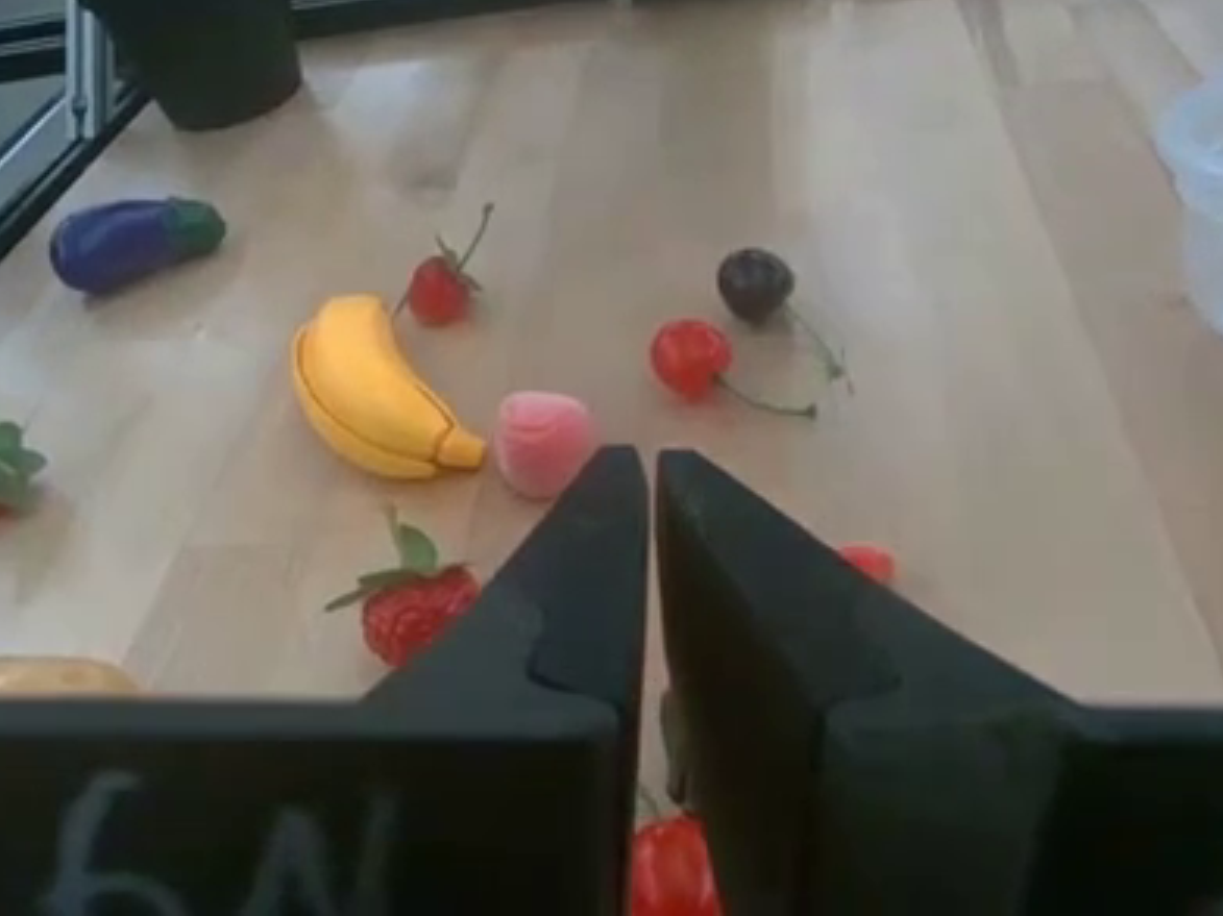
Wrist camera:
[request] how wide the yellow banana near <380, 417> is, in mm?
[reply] The yellow banana near <380, 417>: about 35 millimeters.
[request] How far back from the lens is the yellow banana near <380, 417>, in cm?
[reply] Around 31.5 centimeters.
